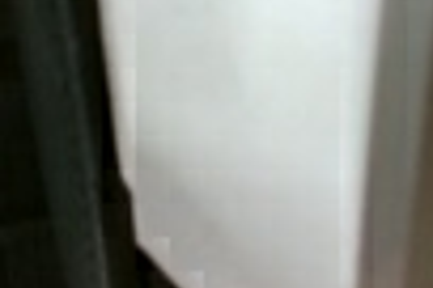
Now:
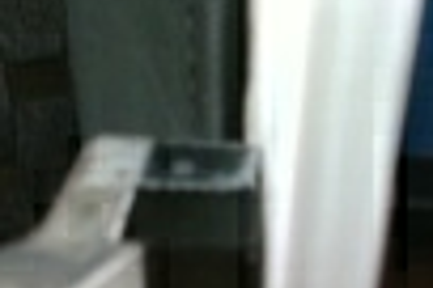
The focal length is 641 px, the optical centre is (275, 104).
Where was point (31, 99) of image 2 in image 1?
out of view
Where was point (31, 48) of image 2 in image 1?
out of view
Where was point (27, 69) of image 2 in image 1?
out of view
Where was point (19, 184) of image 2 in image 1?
out of view
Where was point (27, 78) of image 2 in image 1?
out of view
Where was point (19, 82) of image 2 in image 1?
out of view
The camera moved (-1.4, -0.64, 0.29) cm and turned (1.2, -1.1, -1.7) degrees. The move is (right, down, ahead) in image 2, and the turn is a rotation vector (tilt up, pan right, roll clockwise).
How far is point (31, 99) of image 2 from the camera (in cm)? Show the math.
Match in image 1: out of view, so can't triangulate
Depth ≈ 40.0 cm
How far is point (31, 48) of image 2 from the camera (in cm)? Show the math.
Match in image 1: out of view, so can't triangulate
Depth ≈ 38.1 cm
